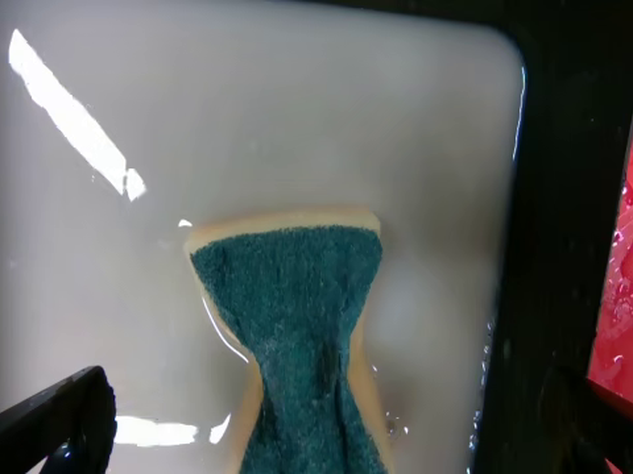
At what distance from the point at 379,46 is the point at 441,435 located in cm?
13.7

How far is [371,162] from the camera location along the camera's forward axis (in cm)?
13.8

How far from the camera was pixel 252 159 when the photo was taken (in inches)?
5.29

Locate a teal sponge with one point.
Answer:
[298, 328]

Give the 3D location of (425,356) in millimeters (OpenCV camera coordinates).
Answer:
(39, 42, 150)

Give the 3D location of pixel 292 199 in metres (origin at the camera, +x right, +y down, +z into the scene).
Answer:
(-0.008, -0.012, 0.137)

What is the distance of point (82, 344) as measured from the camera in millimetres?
138

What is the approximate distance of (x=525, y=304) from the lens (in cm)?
13.6

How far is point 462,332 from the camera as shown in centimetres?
15.0

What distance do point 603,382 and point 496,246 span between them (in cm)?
7.1

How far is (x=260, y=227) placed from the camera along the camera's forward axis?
13.7 centimetres

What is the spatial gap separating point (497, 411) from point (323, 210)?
9.3 cm

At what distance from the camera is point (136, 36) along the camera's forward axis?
0.13 metres

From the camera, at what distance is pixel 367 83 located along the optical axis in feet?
0.44

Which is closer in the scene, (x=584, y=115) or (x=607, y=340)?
(x=584, y=115)

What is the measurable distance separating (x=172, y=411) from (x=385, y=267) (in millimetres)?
87

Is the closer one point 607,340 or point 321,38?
point 321,38
